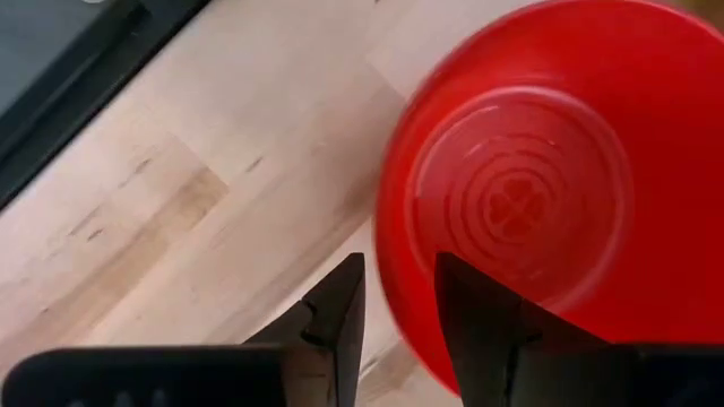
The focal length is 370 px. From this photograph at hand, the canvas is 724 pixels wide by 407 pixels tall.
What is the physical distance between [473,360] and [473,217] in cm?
6.7

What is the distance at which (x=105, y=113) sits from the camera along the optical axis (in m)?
0.13

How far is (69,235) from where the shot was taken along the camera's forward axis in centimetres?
13.2

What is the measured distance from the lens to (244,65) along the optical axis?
13.1cm

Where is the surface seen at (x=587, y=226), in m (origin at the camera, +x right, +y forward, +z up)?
(0.082, 0.135, -0.008)

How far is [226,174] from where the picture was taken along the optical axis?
13.4 centimetres

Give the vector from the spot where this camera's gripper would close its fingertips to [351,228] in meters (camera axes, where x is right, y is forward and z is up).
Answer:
(-0.016, 0.030, 0.009)

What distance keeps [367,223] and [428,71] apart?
0.06 meters

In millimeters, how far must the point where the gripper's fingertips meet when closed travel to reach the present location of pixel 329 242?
39

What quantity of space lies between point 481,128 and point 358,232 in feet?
0.19

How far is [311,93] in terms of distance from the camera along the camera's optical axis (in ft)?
0.44

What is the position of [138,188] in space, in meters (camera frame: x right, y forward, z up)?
(-0.083, 0.132, 0.006)

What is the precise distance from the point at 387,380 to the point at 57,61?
166 mm

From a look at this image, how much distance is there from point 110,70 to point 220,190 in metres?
0.06

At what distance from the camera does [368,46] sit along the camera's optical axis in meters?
0.13

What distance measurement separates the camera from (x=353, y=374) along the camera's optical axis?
79 mm

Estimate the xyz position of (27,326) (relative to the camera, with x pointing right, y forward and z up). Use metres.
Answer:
(-0.125, 0.134, -0.045)

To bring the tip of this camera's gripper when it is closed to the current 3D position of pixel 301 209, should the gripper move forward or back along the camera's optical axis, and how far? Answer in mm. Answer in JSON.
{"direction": "forward", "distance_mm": 28}

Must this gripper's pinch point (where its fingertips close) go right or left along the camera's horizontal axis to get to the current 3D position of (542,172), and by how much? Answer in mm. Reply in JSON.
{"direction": "right", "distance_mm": 54}

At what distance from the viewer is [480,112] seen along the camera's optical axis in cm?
12.9

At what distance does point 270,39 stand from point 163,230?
0.08 metres

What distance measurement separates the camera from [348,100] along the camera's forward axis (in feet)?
0.44
